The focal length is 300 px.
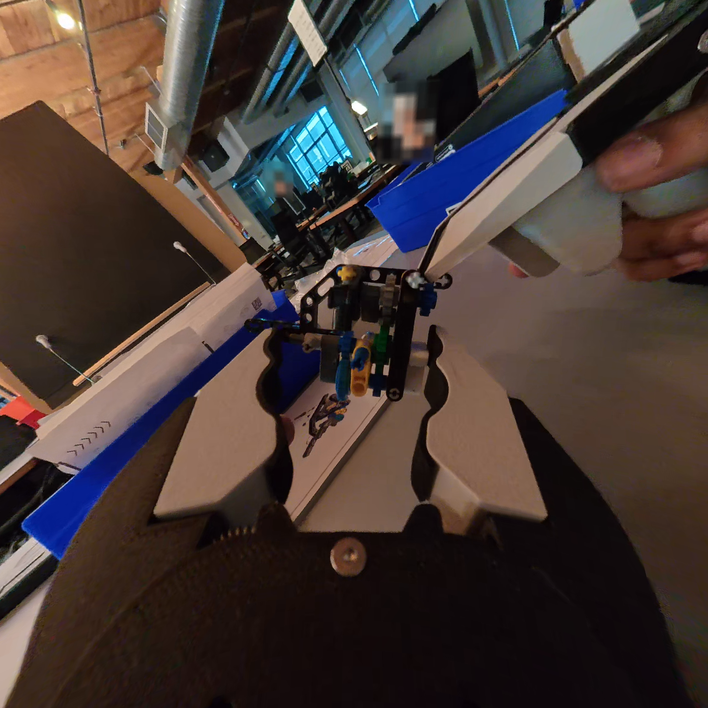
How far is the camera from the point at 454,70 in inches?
74.37

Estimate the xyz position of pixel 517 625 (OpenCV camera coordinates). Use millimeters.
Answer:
(24, 39, 43)

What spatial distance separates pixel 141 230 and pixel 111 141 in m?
6.192

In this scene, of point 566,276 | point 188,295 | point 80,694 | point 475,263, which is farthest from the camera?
point 188,295

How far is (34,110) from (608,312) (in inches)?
32.68

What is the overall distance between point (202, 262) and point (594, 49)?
1.679 ft

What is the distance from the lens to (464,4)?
412.6cm

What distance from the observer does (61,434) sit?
0.738ft

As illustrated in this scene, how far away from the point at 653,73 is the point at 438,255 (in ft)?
0.259

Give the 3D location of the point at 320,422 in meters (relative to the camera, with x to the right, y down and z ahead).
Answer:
(-0.031, 0.064, 0.276)

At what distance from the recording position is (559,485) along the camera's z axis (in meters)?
0.065

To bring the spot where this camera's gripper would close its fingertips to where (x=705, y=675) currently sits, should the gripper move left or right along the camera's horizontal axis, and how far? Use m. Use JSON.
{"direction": "right", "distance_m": 0.098}

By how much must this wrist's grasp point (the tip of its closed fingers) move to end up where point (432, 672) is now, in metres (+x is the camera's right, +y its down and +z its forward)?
(0.010, 0.056, -0.114)

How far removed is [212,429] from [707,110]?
0.187 m

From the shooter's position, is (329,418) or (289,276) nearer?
(329,418)

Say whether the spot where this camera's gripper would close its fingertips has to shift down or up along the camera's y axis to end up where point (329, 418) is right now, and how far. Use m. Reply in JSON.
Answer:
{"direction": "down", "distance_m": 0.074}

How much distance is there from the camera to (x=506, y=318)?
0.243 m

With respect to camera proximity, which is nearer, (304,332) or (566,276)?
(304,332)

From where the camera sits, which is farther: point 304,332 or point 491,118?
point 491,118

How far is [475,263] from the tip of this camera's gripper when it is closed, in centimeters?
25.4

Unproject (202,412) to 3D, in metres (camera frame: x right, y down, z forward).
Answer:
(-0.043, 0.016, 0.084)

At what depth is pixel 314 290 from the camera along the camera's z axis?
0.133m

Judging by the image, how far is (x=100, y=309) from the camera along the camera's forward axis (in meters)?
0.408

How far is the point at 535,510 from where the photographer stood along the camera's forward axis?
0.061m

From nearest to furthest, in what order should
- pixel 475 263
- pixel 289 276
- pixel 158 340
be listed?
1. pixel 158 340
2. pixel 475 263
3. pixel 289 276

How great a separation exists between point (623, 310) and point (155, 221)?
1.868 feet

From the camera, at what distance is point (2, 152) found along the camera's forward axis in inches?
17.72
